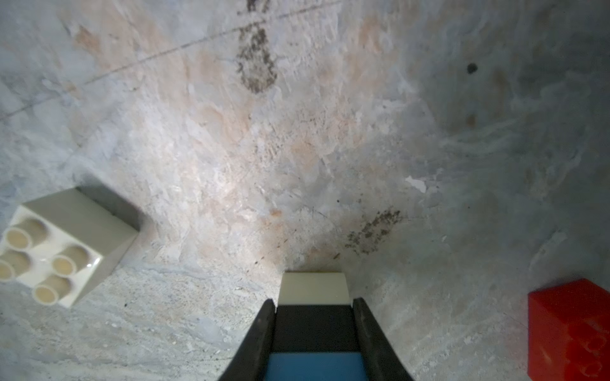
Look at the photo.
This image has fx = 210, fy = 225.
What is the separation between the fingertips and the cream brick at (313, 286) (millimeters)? 9 mm
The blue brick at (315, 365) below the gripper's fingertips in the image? yes
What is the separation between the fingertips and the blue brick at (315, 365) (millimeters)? 28 mm
